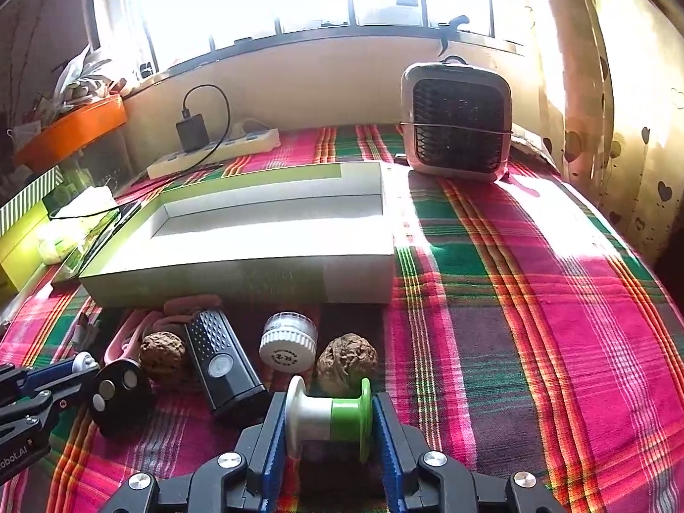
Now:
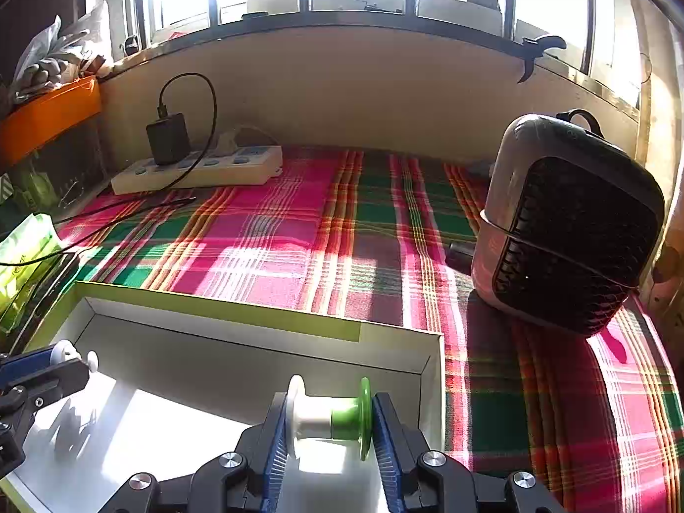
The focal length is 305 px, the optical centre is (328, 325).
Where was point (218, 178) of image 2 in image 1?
[236, 152]
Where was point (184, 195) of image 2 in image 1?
[214, 164]
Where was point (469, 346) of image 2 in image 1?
[411, 188]
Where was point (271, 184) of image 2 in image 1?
[275, 151]
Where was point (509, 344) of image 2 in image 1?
[438, 186]
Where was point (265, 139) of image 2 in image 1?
[264, 127]
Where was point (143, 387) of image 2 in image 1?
[217, 229]
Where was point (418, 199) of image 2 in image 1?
[376, 143]
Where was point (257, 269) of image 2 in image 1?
hidden
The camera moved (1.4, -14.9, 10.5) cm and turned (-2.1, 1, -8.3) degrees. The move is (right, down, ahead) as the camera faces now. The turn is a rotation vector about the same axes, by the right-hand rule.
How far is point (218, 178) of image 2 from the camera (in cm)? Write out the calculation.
In image 1: (236, 152)
Lens distortion: too large to triangulate
Depth ≈ 31.0 cm
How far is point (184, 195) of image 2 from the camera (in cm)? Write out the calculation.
In image 1: (214, 164)
Lens distortion: too large to triangulate
Depth ≈ 30.9 cm
